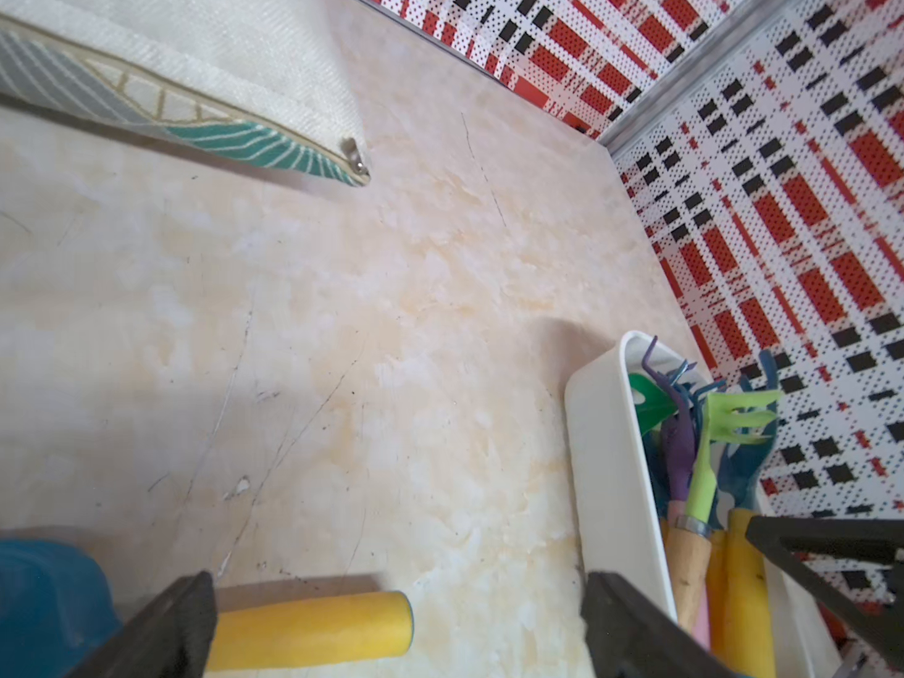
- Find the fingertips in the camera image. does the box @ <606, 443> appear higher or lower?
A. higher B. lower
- A
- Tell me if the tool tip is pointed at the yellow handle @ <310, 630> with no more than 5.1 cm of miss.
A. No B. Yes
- A
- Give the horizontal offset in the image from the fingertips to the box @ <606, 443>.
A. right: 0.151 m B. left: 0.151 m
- A
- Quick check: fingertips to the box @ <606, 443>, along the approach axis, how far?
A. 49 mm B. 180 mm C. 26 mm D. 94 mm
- B
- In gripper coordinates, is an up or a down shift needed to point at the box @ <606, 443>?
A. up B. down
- B
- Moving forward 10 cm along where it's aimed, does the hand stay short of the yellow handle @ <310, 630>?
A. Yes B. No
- B
